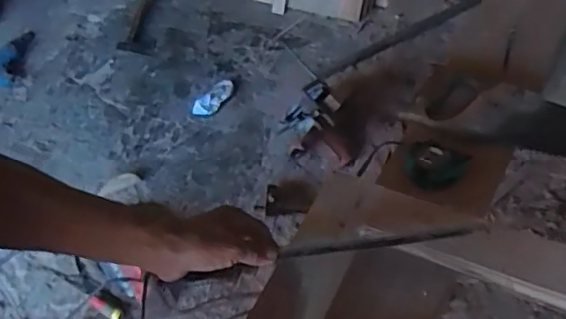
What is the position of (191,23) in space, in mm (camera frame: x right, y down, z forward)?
(-321, -480, 2078)

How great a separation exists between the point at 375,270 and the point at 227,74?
1311 mm

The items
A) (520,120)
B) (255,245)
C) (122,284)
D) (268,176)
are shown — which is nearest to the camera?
(255,245)

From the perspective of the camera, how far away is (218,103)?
1.785m

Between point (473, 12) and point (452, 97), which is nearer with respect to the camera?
point (452, 97)

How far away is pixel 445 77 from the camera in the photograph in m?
0.863

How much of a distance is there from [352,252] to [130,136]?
4.136 ft

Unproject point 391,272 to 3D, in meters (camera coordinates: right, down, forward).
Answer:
(0.124, 0.130, 0.679)

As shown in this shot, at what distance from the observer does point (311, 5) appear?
6.645 ft

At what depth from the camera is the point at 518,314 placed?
1280 millimetres

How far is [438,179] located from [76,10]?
1759mm

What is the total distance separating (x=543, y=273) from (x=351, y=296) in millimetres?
204

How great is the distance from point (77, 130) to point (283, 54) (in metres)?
0.679

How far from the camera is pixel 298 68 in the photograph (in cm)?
184.0

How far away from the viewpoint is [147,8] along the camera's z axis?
2176 millimetres

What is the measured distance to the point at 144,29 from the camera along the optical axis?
78.81 inches

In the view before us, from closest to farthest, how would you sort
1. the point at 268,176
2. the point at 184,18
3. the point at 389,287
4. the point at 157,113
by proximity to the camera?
1. the point at 389,287
2. the point at 268,176
3. the point at 157,113
4. the point at 184,18

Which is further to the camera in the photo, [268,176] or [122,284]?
[268,176]

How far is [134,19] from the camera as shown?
2.093 meters

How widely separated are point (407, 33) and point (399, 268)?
1385 millimetres

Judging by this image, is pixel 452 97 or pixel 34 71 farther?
pixel 34 71

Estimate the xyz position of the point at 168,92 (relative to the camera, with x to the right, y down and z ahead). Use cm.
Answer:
(-35.8, -21.1, 185.1)

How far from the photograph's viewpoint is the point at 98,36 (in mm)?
2057
